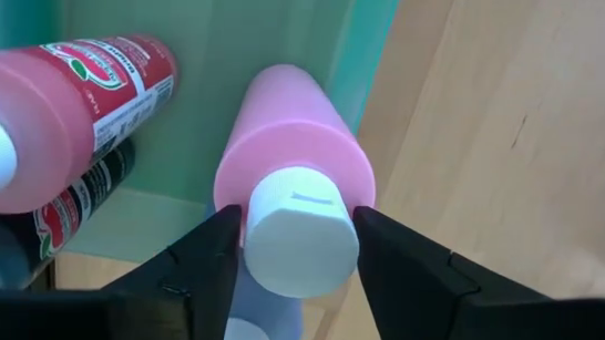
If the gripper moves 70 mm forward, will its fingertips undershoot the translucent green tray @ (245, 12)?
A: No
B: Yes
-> B
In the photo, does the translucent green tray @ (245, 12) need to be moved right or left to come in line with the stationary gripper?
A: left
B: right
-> B
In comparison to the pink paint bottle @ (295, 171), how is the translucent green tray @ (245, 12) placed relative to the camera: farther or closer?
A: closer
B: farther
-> B
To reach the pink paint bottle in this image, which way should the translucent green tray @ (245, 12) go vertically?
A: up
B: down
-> B
